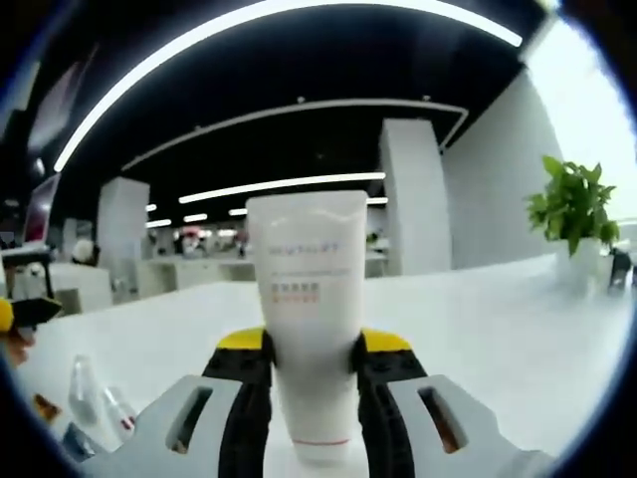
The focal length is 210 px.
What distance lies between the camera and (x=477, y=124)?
2.06 metres

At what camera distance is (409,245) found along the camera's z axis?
243.8 centimetres

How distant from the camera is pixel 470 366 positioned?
17.1 centimetres

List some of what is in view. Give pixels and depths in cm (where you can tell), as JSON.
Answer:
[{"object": "white table", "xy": [518, 339]}, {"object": "white tube", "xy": [306, 329], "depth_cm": 9.0}]

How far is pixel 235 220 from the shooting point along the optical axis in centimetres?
492.4

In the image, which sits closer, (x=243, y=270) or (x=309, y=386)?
(x=309, y=386)

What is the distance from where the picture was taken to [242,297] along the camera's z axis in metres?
0.66

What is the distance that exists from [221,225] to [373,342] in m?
5.43

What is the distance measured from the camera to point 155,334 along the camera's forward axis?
0.974ft

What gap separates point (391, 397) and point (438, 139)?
4.06 m

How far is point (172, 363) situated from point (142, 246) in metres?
4.40

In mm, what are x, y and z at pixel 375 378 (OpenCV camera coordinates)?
(22, 52, 63)

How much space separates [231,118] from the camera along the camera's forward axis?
8.105 ft

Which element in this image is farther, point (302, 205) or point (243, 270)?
point (243, 270)

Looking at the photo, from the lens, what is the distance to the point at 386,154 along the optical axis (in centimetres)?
275.3

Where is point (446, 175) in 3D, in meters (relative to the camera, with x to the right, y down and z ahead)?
(2.546, -1.216, 3.460)

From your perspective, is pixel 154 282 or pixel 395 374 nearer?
pixel 395 374

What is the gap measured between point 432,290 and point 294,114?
2859mm
